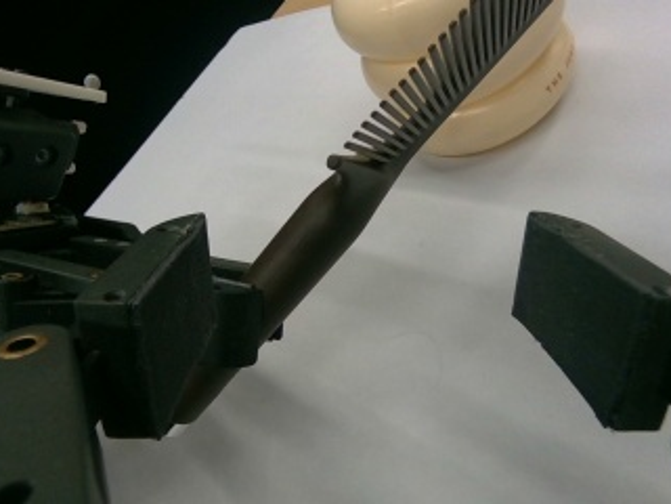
> what is distance of the surface at [193, 385] to the camera
[cm]
13.0 cm
> Looking at this photo, what's the depth of the surface at [588, 381] (cm)?
8.4 cm
> Determine the additional camera distance of the surface at [474, 99] over the surface at [669, 244]. [cm]
4.7 cm
> From the viewpoint of this shot, is the surface at [567, 204] under 10 cm away? Return a boolean.
false
> So is the surface at [267, 229] further from the camera than 40 cm, would you say? Return a boolean.
false
> If I'm looking through this camera, how far away is the surface at [198, 82] (cm)?
54.9 cm
